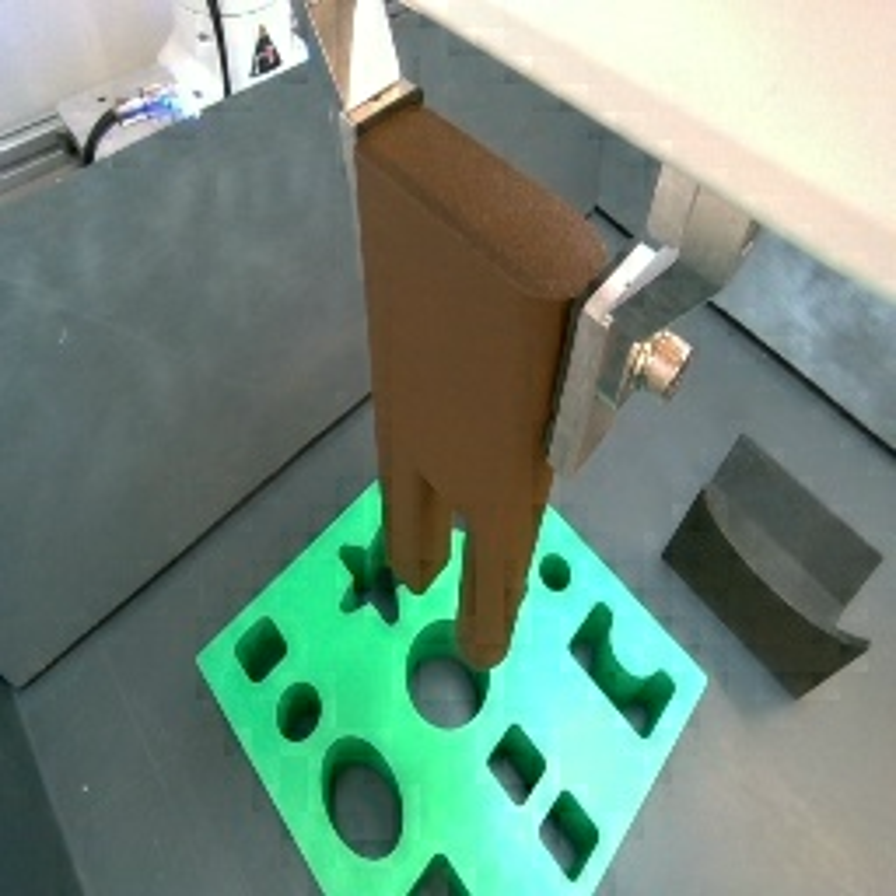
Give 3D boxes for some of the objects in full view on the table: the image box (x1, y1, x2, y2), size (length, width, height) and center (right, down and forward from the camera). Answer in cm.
black curved block: [665, 438, 882, 696], [12.2, 12.1, 6.4], [26.0, 5.7, 43.1] cm

